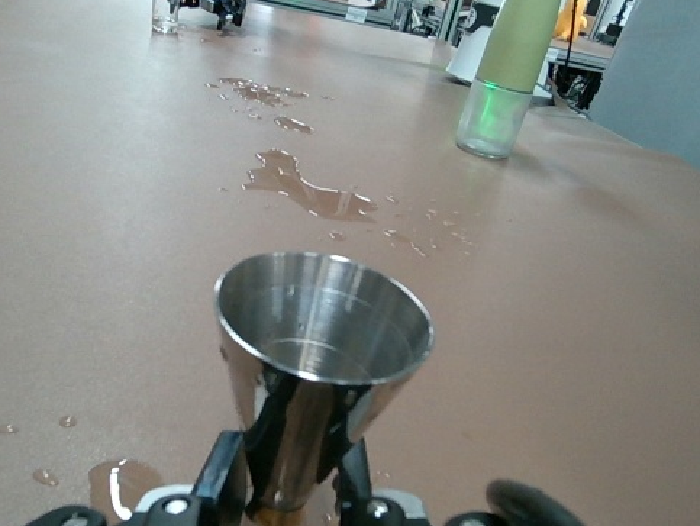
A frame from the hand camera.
Question: Compute the norm of the vector from point (516, 54) to point (642, 267). Report lengths in centimetres.
Answer: 28.8 cm.

Question: Okay, point (121, 328) versus point (642, 267): which one's closer to the camera?
Answer: Point (121, 328).

Question: What distance separates point (338, 80) from point (303, 25) (centimetres)?
Answer: 59.5 cm.

Question: Does point (338, 80) appear deeper in the image than point (303, 25)?
Answer: No.

Question: Point (516, 54) further away than point (270, 177)?
Answer: Yes.

